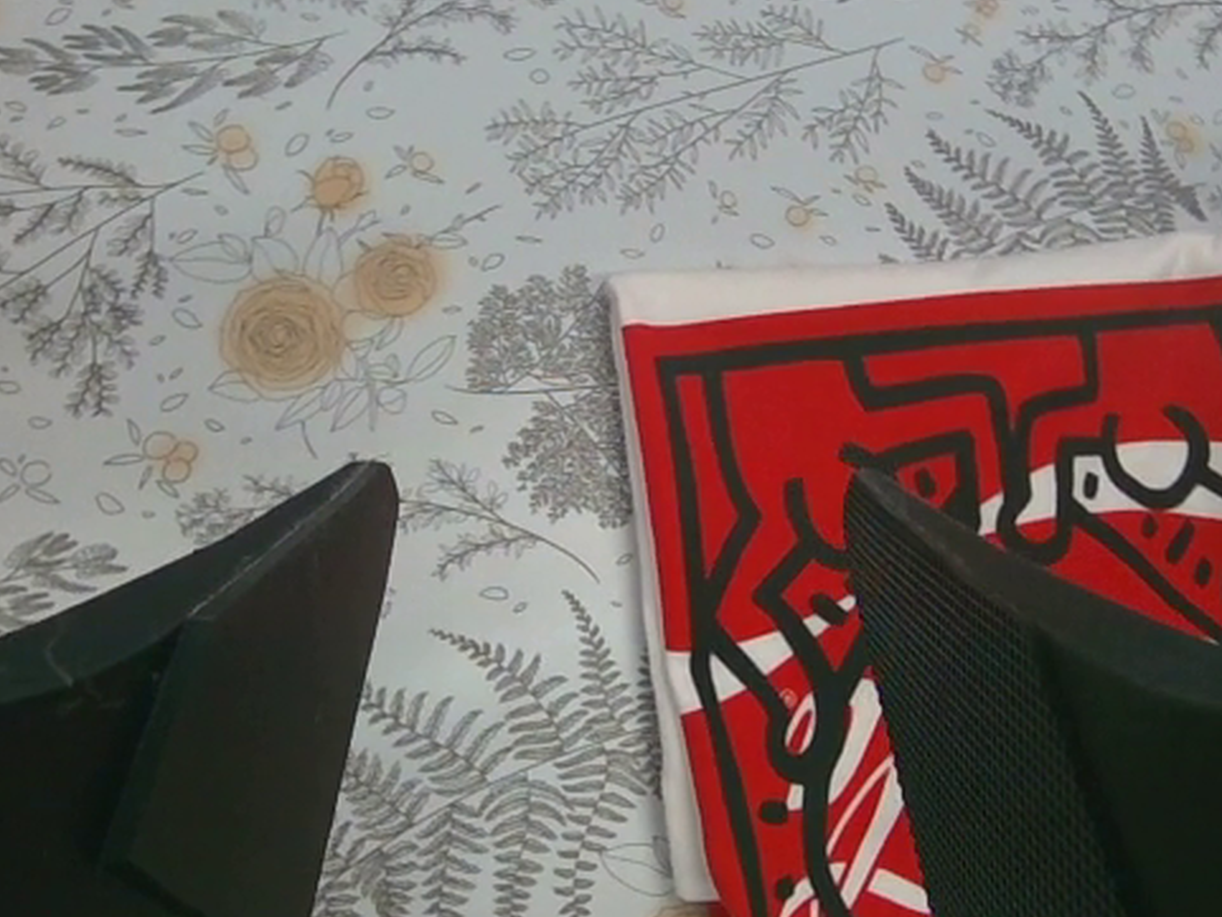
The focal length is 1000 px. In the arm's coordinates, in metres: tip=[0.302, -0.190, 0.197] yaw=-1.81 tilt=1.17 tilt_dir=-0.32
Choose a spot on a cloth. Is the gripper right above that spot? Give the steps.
Cloth: pixel (1101, 422)
Going straight down, the gripper lands at: (512, 581)
Offset right in the image ≈ 0.198 m
Offset up in the image ≈ 0.053 m
Image right, in the arm's axes = (cos(yaw), sin(yaw)) = (cos(-1.81), sin(-1.81)) = (-0.237, -0.972)
Image up, in the arm's axes = (-sin(yaw), cos(yaw)) = (0.972, -0.237)
Move = offset right * image right + offset up * image up = 0.198 * (-0.237, -0.972) + 0.053 * (0.972, -0.237) = (0.005, -0.205) m
Target = tip + move = (0.302, -0.190) + (0.005, -0.205) = (0.307, -0.395) m
Distance to move = sqrt(0.005^2 + (-0.205)^2) = 0.205 m
Lined up (within 0.02 m)? 0.205 >= 0.02, so no
